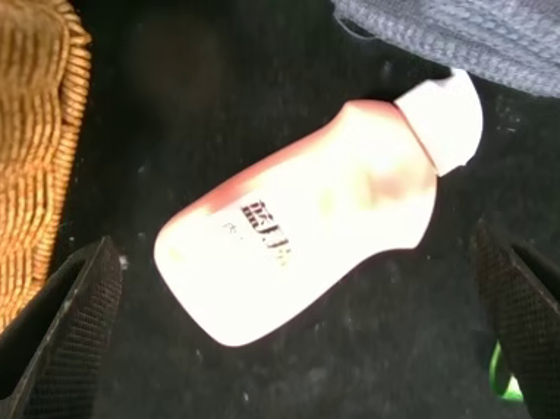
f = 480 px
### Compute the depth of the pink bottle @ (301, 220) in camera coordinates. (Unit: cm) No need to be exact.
15 cm.

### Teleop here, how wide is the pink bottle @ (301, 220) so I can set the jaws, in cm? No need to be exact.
5 cm.

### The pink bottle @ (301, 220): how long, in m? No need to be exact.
0.11 m.

